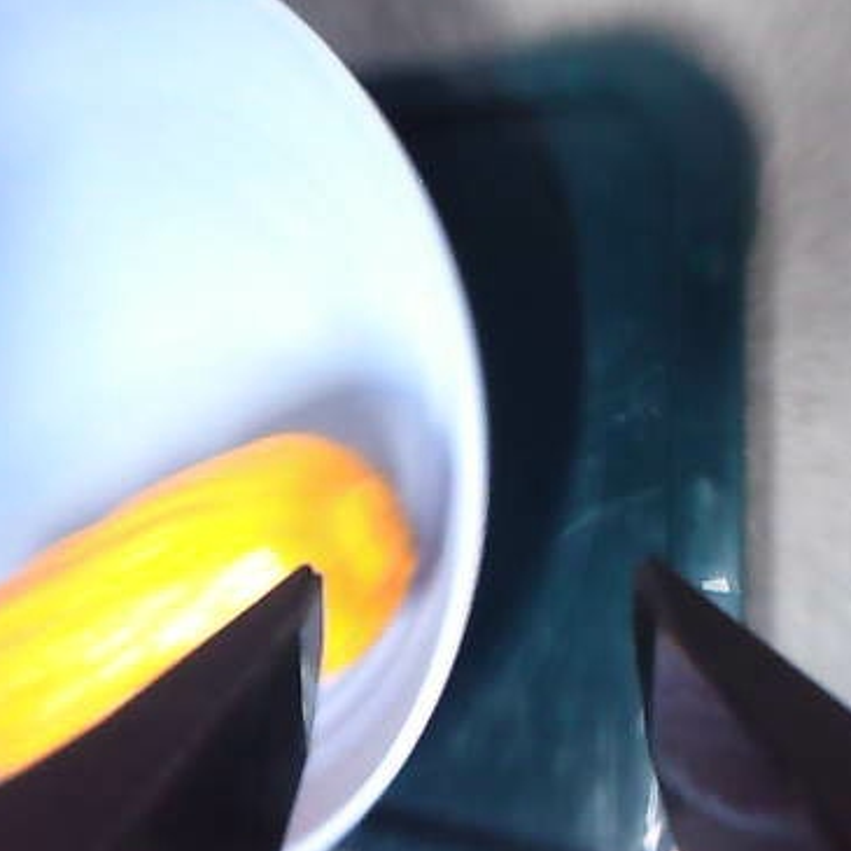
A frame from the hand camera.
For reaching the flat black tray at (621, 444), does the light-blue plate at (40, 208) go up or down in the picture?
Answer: down
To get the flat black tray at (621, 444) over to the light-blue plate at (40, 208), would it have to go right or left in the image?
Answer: left
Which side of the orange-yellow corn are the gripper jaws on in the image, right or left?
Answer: right
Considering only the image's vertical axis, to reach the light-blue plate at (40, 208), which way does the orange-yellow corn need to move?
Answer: up
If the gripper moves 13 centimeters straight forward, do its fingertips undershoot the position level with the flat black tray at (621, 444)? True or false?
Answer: False
